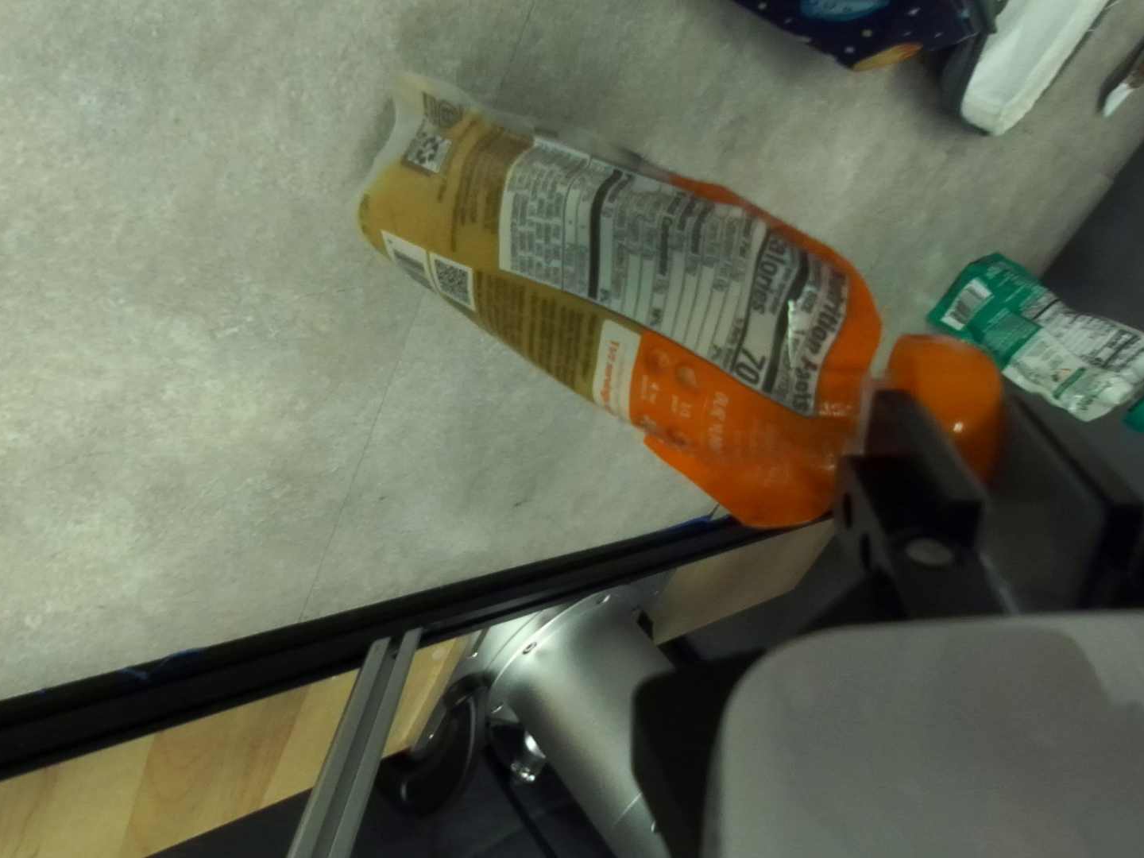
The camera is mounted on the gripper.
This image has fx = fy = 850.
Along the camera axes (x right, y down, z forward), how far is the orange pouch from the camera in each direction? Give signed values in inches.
(0.4, -1.1, 6.8)
